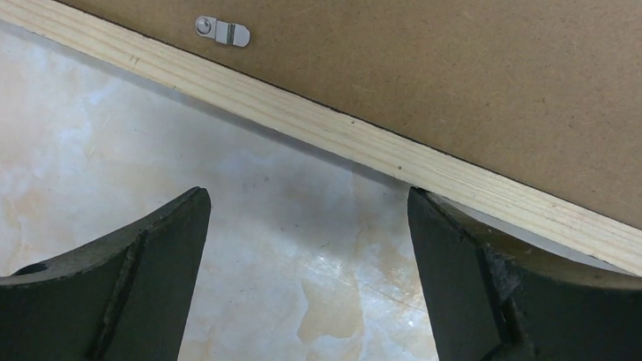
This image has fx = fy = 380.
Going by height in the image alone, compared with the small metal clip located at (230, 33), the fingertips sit lower.
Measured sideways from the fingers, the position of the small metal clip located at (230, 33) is 0.031 m to the left.
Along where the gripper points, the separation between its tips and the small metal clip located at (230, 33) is 0.050 m.
